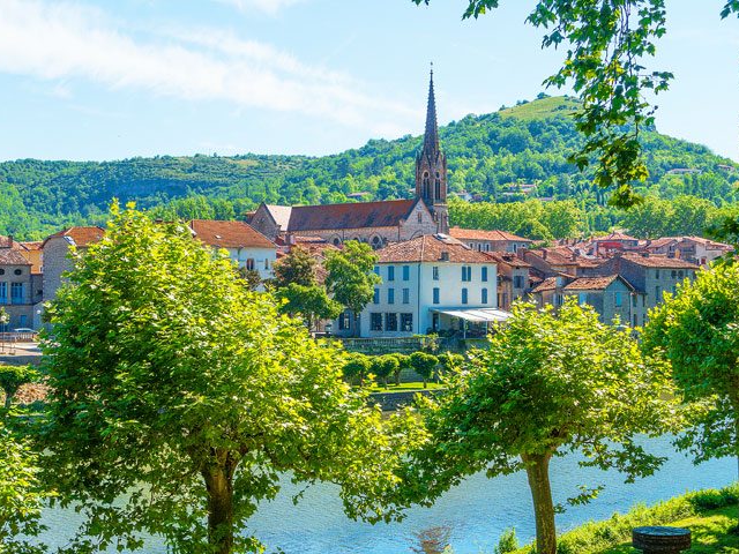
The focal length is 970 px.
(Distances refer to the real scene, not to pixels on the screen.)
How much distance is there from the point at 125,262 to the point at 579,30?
32.0 feet

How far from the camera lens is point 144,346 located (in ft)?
58.2

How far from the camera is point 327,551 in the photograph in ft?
95.9

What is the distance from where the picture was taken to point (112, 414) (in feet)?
57.9

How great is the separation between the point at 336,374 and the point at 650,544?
273 inches

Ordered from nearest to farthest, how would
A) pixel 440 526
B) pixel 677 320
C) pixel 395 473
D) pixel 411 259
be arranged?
1. pixel 395 473
2. pixel 677 320
3. pixel 440 526
4. pixel 411 259

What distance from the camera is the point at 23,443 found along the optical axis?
672 inches

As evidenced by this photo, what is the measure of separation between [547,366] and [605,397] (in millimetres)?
1509

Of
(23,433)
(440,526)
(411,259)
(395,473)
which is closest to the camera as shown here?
(23,433)

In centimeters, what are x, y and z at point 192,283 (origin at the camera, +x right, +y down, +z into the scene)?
(-350, 13, 1912)

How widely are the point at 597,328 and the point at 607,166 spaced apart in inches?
352

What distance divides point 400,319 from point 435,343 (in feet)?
25.9

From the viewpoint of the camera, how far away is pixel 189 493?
19.3m

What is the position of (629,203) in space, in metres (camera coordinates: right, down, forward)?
(3.93, -1.11, 14.62)

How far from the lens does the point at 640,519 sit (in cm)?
2700

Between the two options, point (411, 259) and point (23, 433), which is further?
point (411, 259)

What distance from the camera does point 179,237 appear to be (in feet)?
68.5

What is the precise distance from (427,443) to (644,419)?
16.3 ft

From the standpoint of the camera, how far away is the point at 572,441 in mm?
22027

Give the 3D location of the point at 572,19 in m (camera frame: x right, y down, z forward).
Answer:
(2.93, -3.73, 14.01)

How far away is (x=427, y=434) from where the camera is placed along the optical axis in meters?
21.7

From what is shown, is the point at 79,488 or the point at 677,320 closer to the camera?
the point at 79,488
